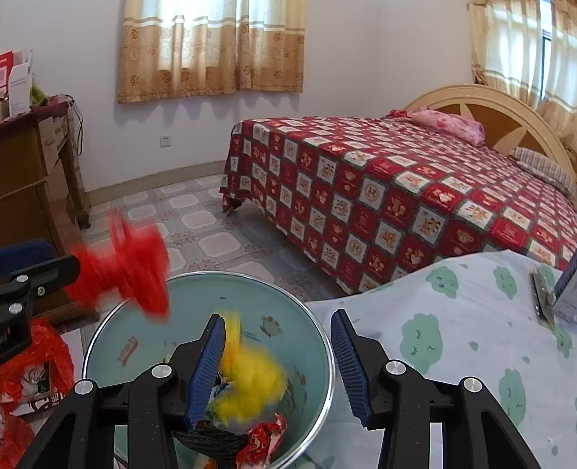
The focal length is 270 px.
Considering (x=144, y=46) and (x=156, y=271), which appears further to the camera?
(x=144, y=46)

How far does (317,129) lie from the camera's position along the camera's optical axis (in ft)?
3.65

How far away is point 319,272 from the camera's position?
1246 millimetres

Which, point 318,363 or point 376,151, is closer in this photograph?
point 318,363

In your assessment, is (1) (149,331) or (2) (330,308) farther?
(2) (330,308)

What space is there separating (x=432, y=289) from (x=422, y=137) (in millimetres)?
1506

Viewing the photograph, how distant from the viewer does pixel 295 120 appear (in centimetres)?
129.2

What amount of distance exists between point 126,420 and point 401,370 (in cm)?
8.6

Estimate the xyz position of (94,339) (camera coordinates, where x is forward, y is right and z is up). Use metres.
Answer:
(0.191, -0.179, -0.094)

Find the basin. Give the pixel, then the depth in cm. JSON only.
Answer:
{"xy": [326, 385], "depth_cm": 18.8}

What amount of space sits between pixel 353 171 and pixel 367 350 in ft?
2.50

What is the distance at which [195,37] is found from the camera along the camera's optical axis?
1.49m

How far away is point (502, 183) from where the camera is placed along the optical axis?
2.753 ft

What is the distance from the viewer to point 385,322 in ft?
0.80

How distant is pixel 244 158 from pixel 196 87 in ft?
2.93

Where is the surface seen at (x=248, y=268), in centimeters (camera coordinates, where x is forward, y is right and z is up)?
(124.2, -18.6, -15.6)

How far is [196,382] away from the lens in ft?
0.24

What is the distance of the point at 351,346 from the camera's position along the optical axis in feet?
0.30
